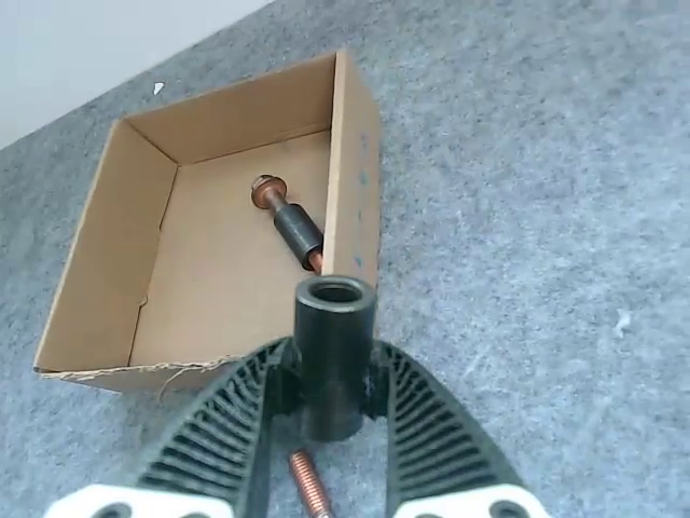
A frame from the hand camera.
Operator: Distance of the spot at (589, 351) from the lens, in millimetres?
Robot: 187 mm
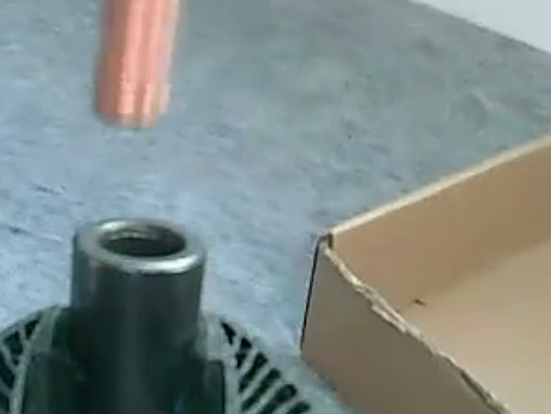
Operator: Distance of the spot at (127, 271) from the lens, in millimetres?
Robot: 105 mm
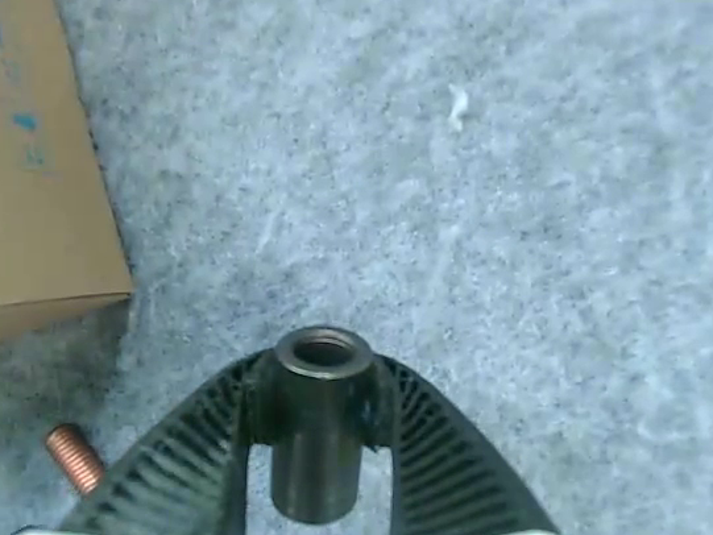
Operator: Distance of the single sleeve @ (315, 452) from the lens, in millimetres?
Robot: 112 mm
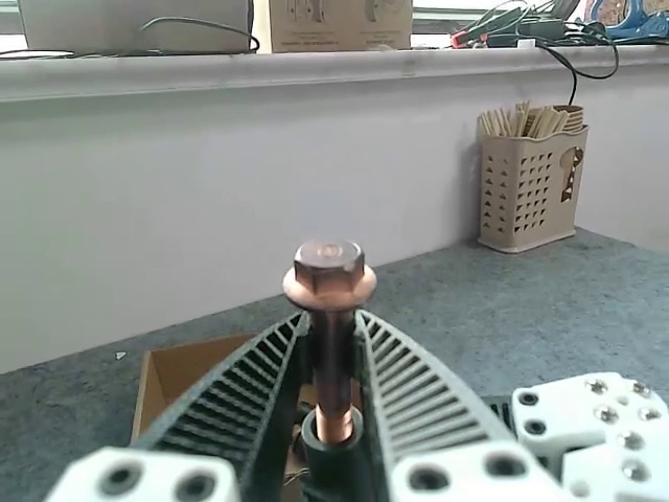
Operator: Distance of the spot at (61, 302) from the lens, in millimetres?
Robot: 438 mm
